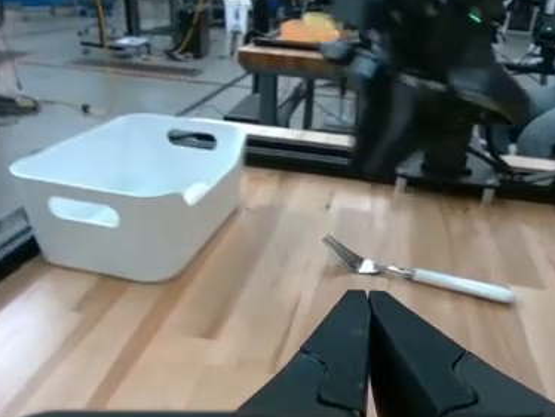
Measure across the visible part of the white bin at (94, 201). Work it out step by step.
True size ≈ 19.2 cm
Edge pixels: (19, 186), (236, 206)
Size in the image = sqrt((236 - 19)^2 + (206 - 186)^2) = 218 px
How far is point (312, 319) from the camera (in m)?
0.365
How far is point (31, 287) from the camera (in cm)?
37.2
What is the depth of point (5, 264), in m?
0.379
